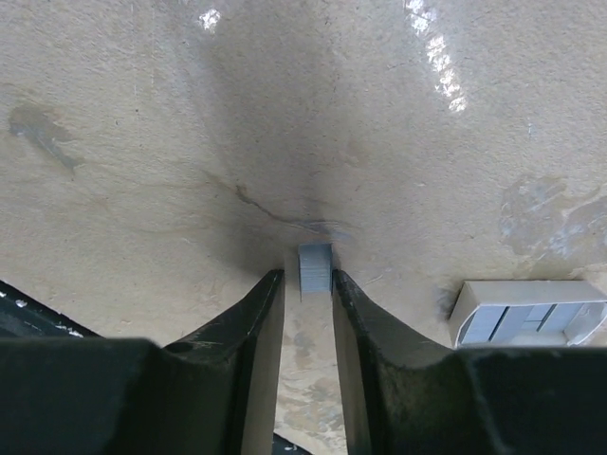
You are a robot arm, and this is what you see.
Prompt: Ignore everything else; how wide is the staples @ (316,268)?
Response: 1.3 cm

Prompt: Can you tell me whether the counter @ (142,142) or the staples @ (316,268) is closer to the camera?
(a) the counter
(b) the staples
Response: a

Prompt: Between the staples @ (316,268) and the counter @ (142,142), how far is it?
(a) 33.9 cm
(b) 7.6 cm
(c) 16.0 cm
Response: b

